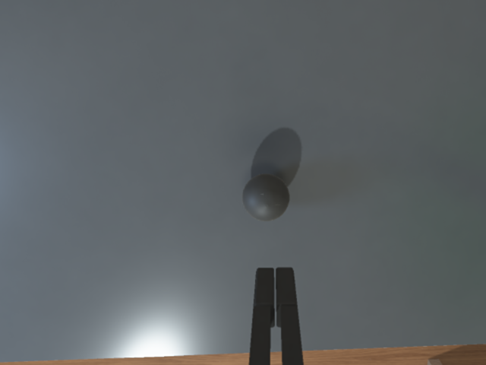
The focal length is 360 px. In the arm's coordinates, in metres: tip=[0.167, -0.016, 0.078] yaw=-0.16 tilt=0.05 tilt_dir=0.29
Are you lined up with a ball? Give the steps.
Ball: at (266, 197)
Going straight down, the gripper lands at: (267, 204)
Offset right in the picture ≈ -0.001 m
Offset up in the picture ≈ 0.005 m
Picture right, in the arm's axes = (cos(yaw), sin(yaw)) = (cos(-0.16), sin(-0.16)) = (0.987, -0.159)
Picture up, in the arm's axes = (-sin(yaw), cos(yaw)) = (0.159, 0.987)
Move = offset right × picture right + offset up × picture up = -0.001 × (0.987, -0.159) + 0.005 × (0.159, 0.987) = (0.000, 0.005) m
Goal = tip + move = (0.167, -0.016) + (0.000, 0.005) = (0.167, -0.011) m
Distance to move = √(0.000² + 0.005²) = 0.005 m
Lined up (within 0.02 m)? 0.005 < 0.02, so yes
